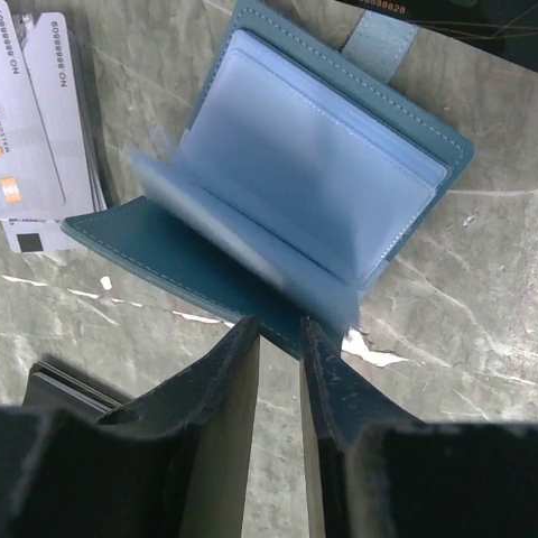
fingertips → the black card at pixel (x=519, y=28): 14 centimetres.
